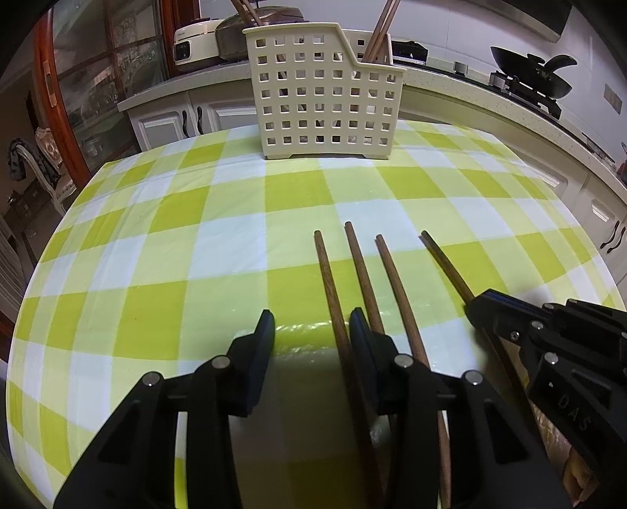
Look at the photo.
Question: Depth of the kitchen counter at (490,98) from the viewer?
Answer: About 293 millimeters.

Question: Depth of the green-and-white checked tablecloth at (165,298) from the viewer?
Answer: About 141 millimeters.

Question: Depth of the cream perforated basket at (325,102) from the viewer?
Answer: About 196 millimeters.

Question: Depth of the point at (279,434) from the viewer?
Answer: About 92 millimeters.

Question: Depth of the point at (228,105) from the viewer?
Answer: About 530 millimeters.

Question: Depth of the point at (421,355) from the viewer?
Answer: About 113 millimeters.

